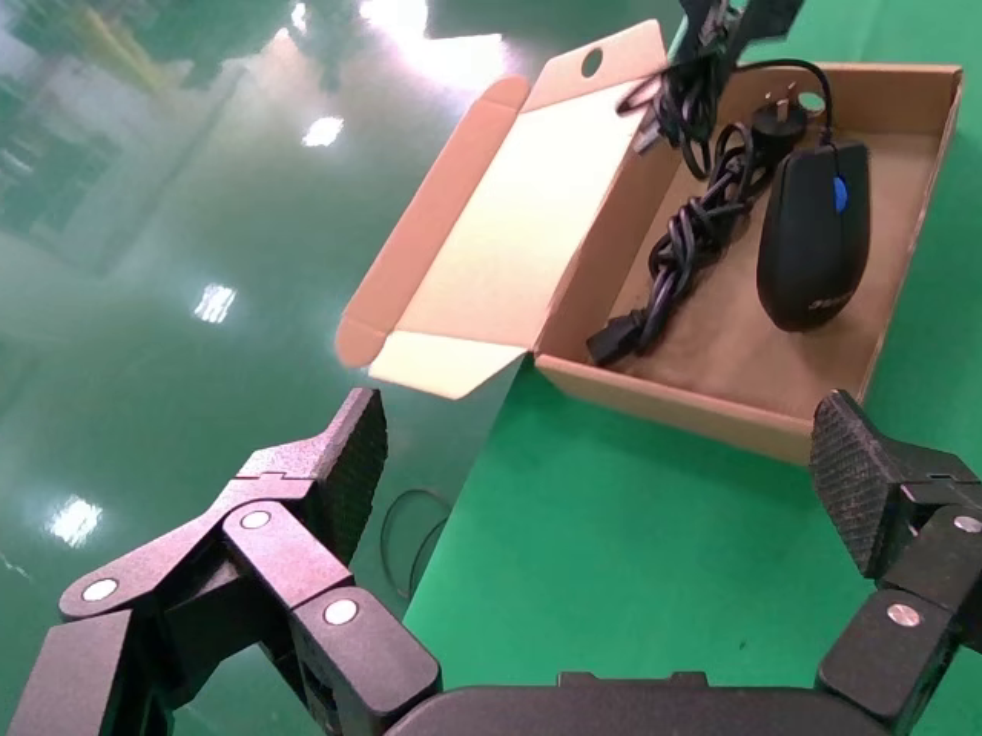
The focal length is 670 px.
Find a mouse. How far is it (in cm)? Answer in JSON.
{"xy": [812, 259], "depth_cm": 31.7}
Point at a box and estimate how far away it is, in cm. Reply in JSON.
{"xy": [510, 267], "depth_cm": 46.5}
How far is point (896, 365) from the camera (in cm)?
35.9
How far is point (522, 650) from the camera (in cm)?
38.0
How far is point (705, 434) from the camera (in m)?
0.38
